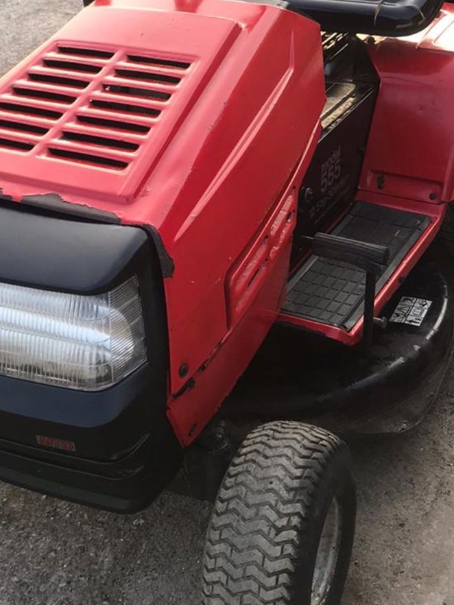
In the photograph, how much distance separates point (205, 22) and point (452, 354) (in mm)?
1272

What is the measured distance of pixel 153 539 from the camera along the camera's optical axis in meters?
2.71

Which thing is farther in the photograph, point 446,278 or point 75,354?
point 446,278

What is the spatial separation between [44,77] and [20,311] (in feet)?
2.15

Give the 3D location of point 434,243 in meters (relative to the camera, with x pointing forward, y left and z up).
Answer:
(3.41, -0.62, 0.18)

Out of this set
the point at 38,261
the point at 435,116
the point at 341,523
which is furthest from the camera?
the point at 435,116

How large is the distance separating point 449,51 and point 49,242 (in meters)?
1.61

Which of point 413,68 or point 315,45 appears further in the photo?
point 413,68

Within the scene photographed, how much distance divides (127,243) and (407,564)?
3.56ft

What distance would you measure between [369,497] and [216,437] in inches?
21.9

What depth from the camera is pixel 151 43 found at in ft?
7.91

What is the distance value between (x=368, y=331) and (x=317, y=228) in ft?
1.48

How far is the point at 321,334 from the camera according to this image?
2644 millimetres

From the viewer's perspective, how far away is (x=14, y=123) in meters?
2.33

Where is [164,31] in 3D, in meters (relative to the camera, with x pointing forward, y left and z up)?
(2.43, 0.14, 0.59)

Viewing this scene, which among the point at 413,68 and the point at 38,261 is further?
the point at 413,68

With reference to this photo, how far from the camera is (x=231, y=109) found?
7.49 ft

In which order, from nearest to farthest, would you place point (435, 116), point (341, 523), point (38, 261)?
point (38, 261)
point (341, 523)
point (435, 116)

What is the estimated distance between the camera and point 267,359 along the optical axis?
2.70 m

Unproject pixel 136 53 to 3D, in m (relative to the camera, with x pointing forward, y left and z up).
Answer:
(2.41, 0.20, 0.54)

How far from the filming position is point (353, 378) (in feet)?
8.60

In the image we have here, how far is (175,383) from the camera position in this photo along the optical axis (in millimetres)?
2188

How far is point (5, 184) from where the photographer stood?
84.3 inches
